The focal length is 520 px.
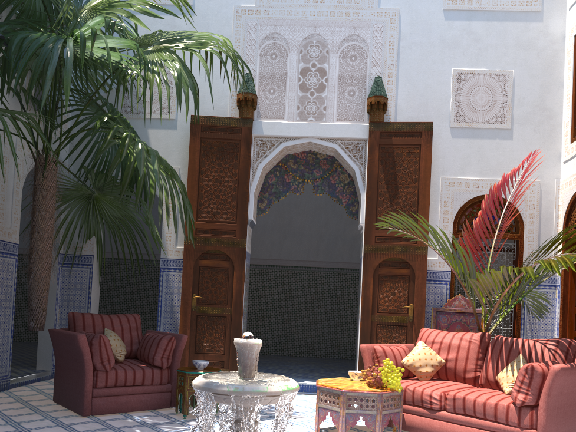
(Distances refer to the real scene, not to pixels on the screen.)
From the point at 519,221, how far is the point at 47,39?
157 inches

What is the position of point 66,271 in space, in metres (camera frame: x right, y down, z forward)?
(-2.11, 0.53, 4.93)

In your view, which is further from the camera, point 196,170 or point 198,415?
point 196,170

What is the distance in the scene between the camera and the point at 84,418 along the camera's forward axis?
316 centimetres

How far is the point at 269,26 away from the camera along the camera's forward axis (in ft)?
17.2

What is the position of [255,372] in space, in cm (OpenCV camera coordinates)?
(-12, 59, 190)

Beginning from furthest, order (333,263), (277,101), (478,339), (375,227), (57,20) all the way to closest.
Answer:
(333,263) > (277,101) > (375,227) > (478,339) > (57,20)

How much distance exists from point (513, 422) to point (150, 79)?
10.2 feet

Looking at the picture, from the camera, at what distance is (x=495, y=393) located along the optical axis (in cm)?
293

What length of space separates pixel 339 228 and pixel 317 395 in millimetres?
4752

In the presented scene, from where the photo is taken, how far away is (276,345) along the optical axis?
24.2 ft

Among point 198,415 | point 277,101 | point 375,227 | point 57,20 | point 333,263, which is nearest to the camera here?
point 198,415

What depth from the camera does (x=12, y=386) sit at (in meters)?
4.09

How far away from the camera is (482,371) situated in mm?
3250

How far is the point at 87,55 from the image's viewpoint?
356 centimetres

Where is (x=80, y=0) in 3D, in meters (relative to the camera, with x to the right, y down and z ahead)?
(-1.76, -1.79, 4.73)

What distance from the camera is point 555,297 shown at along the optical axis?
4.61 meters

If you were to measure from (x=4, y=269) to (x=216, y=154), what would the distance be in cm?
205

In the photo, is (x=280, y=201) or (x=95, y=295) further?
(x=280, y=201)

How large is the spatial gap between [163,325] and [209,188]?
4.43 feet

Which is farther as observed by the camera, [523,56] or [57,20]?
[523,56]

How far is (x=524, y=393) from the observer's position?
8.71ft

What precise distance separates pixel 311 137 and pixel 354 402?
9.27 feet
